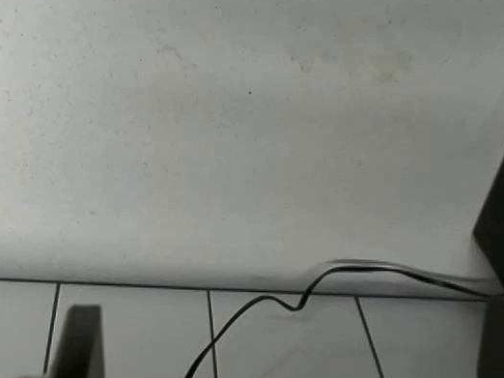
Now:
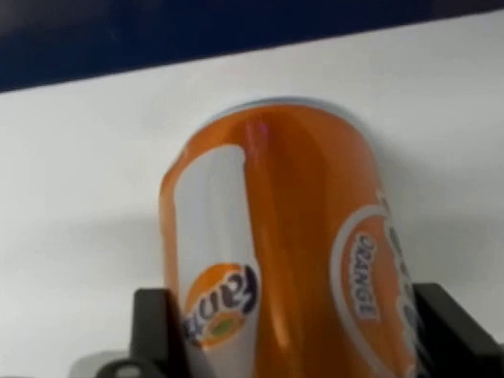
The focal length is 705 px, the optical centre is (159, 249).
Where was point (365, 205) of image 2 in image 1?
out of view
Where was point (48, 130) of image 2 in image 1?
out of view
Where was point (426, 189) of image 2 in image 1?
out of view
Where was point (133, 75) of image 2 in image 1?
out of view
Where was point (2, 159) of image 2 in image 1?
out of view
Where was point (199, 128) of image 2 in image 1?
out of view
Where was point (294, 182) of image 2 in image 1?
out of view
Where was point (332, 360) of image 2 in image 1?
out of view
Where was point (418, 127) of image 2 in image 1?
out of view
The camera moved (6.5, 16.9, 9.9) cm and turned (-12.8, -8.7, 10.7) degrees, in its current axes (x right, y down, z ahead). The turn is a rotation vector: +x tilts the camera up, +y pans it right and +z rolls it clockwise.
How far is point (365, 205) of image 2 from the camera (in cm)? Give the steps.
Match in image 1: out of view, so can't triangulate
Estimated depth ≈ 15.5 cm
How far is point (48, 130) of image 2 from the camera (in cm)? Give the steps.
Match in image 1: out of view, so can't triangulate
Estimated depth ≈ 17.7 cm
